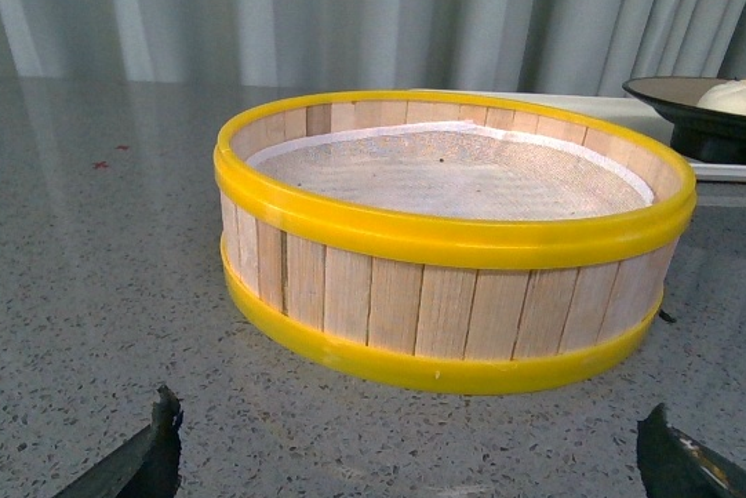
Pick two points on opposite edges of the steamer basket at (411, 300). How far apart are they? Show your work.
True size ≈ 17.5 cm
Opposite edges: (224, 220), (667, 264)
Size in pixels = √((667 - 224)² + (264 - 220)²) = 445 px
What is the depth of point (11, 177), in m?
0.38
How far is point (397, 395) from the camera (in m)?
0.20
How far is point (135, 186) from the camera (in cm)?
37.1
